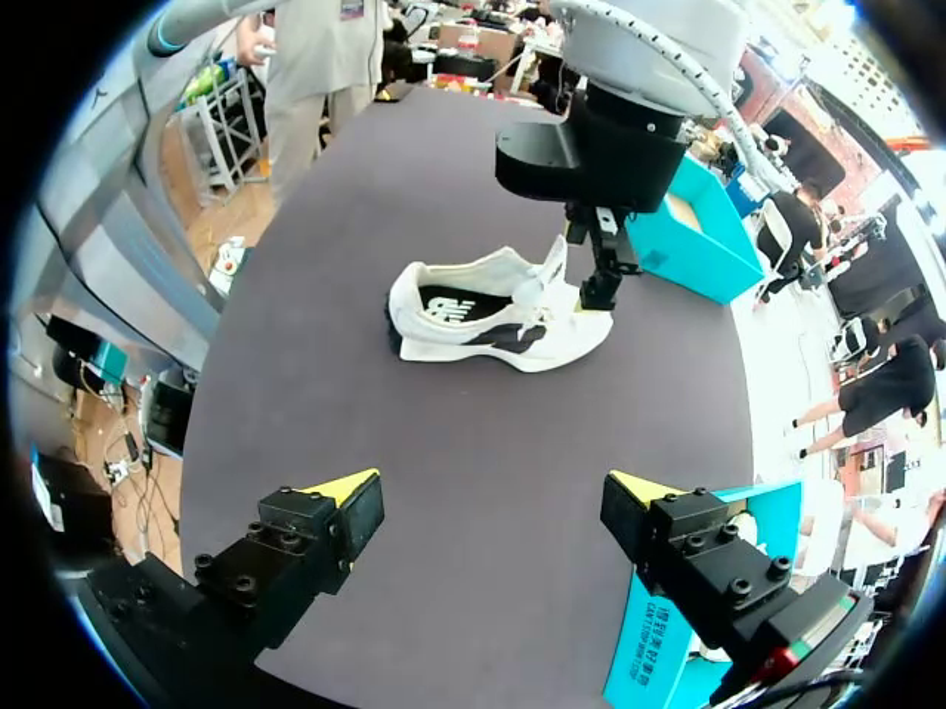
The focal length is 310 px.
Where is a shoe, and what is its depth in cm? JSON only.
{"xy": [481, 309], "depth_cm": 37.4}
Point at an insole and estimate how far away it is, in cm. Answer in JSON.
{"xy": [448, 303], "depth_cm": 36.3}
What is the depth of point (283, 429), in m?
0.307
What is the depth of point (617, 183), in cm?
15.7
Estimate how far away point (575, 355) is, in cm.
39.5
